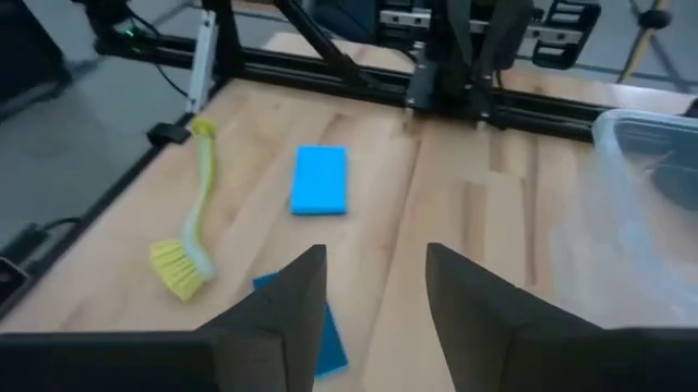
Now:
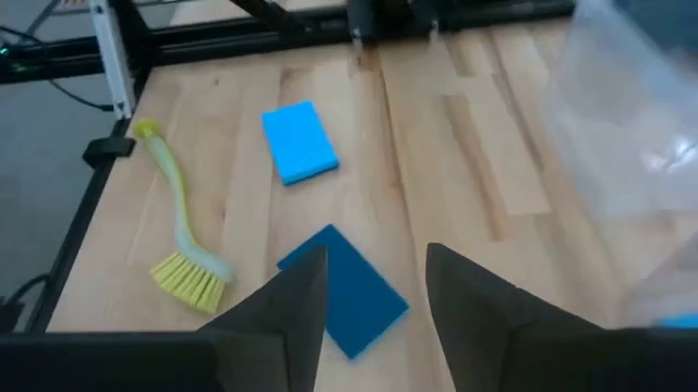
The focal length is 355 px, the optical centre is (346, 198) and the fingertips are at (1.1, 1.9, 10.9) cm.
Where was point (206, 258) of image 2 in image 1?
[198, 252]
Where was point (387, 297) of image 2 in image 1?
[333, 348]
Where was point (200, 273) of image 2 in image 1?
[187, 263]
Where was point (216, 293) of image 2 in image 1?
[193, 284]
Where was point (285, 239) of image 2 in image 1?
[269, 261]
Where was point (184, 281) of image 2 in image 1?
[173, 264]
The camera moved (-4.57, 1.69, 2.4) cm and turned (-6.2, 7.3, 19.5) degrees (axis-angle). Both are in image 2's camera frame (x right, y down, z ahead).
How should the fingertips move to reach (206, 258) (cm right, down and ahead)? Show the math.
In image 1: (198, 252)
Lens distortion: small
With the camera's turn undone = (198, 252) rotated by (6.2, -7.3, -19.5) degrees = (168, 272)
Shift in x = 168 - 206 = -38 px
Pixels from centre = 168 - 346 = -178 px
Depth = (focal length * move right - pixels from centre * move ahead) / shift = (355 * (-4.57) - (-178) * 2.4) / (-38) = (-1622.35 - (-427.2)) / (-38) = -1195.15 / (-38) = 31.5 cm
Right of the camera = (x - centre x) * depth / focal length = (206 - 346) * 31.5 / 355 = -12.4 cm
Down from the camera = (y - centre y) * depth / focal length = (258 - 198) * 31.5 / 355 = 5.3 cm
From the fingertips = (right, down, depth) - fingertips = (-12.4, 5.3, 31.5) - (1.1, 1.9, 10.9) = (-13.5, 3.4, 20.6) cm
Would closing now pinch that exact spot? no
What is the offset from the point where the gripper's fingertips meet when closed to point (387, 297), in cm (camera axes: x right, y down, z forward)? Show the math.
In image 1: (333, 348)
Lens distortion: small
With the camera's turn undone = (333, 348) rotated by (6.2, -7.3, -19.5) degrees = (333, 309)
Shift in x = 333 - 387 = -54 px
Pixels from centre = 333 - 346 = -13 px
Depth = (focal length * move right - pixels from centre * move ahead) / shift = (355 * (-4.57) - (-13) * 2.4) / (-54) = (-1622.35 - (-31.2)) / (-54) = -1591.15 / (-54) = 29.5 cm
Right of the camera = (x - centre x) * depth / focal length = (387 - 346) * 29.5 / 355 = 3.4 cm
Down from the camera = (y - centre y) * depth / focal length = (297 - 198) * 29.5 / 355 = 8.2 cm
From the fingertips = (right, down, depth) - fingertips = (3.4, 8.2, 29.5) - (1.1, 1.9, 10.9) = (2.3, 6.3, 18.6) cm
Would closing now pinch that exact spot? no
